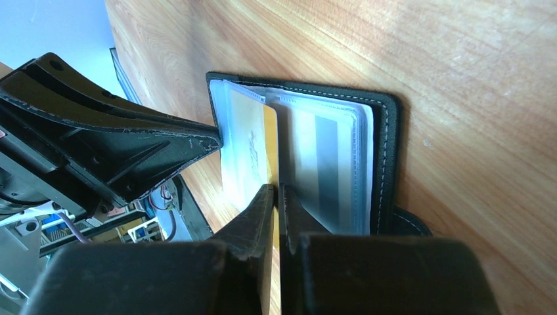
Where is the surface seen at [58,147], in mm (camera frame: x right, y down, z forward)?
(-127, -5, 163)

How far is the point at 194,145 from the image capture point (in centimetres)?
19.2

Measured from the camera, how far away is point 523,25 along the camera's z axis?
60mm

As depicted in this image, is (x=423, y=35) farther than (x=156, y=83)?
No

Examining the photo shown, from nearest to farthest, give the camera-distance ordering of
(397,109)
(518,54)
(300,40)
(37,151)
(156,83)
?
1. (518,54)
2. (397,109)
3. (300,40)
4. (37,151)
5. (156,83)

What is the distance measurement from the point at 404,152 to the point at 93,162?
0.595ft

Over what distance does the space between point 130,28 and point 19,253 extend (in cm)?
78.9

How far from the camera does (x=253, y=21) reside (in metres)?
0.14

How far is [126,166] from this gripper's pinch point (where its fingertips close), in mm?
101

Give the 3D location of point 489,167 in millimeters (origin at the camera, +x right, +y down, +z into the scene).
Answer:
(56, 3, 74)

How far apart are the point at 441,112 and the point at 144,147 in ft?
0.56

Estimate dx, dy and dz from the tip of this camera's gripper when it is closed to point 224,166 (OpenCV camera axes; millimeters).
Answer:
(-34, -10, 71)

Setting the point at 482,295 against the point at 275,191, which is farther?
the point at 275,191

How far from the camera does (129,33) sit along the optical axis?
16.15 inches

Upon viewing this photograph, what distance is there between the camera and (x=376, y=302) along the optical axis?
0.03 meters

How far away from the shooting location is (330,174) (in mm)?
121

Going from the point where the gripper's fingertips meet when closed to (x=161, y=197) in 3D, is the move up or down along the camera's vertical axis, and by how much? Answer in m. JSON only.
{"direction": "down", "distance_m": 0.057}

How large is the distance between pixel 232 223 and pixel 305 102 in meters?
0.06

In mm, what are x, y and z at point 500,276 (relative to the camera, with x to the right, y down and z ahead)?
(64, 35, 80)

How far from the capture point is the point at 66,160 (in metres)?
0.17

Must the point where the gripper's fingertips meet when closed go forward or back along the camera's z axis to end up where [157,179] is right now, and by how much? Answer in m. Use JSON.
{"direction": "forward", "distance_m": 0.050}

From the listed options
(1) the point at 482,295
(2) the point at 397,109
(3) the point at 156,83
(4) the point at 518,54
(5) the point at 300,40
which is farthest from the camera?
(3) the point at 156,83

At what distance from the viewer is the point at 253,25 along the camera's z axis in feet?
0.47

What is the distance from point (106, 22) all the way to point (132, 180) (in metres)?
0.54

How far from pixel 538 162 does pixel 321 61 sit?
74 mm

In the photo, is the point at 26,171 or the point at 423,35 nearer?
the point at 423,35

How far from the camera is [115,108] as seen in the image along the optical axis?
0.611 ft
